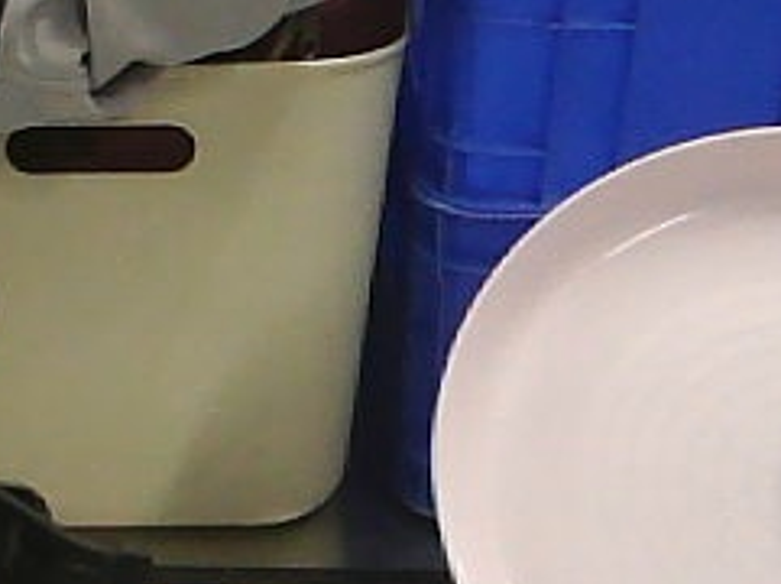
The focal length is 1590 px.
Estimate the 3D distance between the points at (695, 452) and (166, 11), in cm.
23.4
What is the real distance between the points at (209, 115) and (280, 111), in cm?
2.9
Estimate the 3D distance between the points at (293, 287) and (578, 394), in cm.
26.5
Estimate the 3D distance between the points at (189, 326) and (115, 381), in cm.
4.2
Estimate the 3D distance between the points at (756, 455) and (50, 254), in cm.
33.4
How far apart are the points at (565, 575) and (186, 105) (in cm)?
29.4
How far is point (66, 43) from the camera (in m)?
0.537
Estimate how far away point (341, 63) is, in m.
0.653
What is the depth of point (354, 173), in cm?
66.2
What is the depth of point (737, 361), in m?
0.416
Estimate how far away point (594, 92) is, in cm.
64.9
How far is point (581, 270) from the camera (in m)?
0.431
